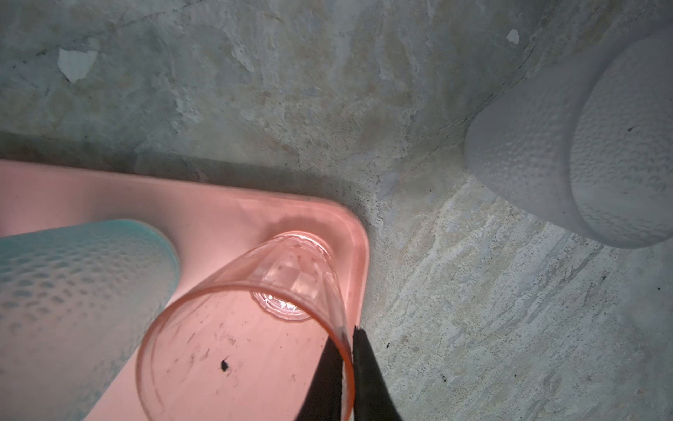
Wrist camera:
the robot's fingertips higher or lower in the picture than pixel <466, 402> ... Higher.
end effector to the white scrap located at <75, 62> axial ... 3 in.
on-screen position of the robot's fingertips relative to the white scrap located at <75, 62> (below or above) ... Below.
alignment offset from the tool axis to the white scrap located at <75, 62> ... Left by 6 in, then up by 4 in.
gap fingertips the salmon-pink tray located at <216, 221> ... 4 in.
